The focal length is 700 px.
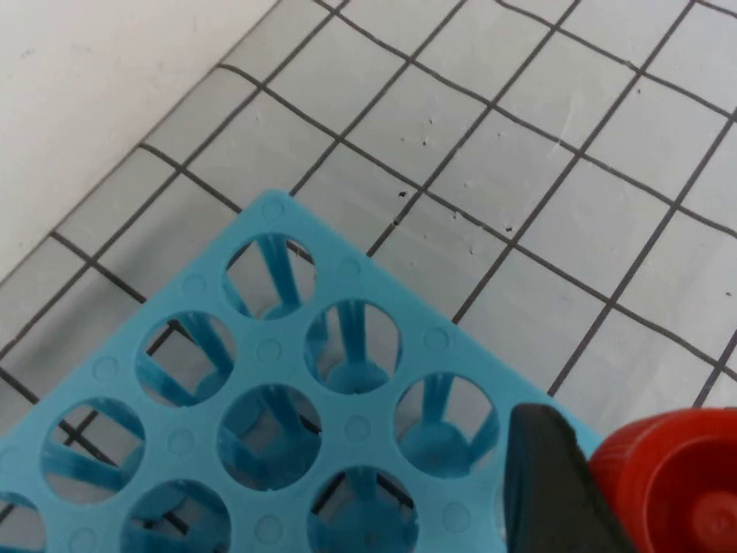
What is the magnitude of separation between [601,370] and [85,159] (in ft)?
0.658

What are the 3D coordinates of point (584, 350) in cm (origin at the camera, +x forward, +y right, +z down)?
(23.8, 7.2, 2.3)

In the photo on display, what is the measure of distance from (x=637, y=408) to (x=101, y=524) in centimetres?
16.3

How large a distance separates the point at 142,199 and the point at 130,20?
0.210 feet

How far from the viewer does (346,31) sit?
0.303 meters

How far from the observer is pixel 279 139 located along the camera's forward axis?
0.279 m

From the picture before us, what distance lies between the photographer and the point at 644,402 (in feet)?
0.752

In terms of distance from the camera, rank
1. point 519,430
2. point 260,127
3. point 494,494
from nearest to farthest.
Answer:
point 519,430, point 494,494, point 260,127

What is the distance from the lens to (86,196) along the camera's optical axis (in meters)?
0.276

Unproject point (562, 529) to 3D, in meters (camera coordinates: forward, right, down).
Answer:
(0.076, 0.021, 0.027)

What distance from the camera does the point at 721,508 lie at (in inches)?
3.99

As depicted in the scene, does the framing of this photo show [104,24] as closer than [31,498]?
No

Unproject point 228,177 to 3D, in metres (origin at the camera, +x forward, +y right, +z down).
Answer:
(0.272, -0.056, -0.041)

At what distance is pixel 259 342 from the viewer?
0.177 m

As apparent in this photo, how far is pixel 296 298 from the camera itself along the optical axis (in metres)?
0.246

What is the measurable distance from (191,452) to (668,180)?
0.653 ft

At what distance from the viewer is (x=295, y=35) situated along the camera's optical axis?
0.995ft

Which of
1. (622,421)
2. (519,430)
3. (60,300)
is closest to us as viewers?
(519,430)

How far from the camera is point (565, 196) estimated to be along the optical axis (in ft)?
0.865

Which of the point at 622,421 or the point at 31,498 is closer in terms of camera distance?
the point at 31,498

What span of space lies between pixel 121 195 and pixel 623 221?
0.620ft

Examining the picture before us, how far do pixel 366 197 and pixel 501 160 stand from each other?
5.4 centimetres

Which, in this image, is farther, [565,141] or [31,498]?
[565,141]
